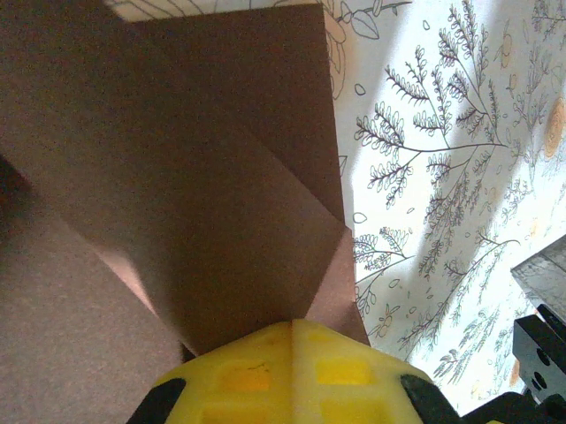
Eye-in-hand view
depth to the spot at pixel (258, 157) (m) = 0.08
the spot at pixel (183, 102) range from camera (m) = 0.06
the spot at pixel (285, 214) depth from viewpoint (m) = 0.08
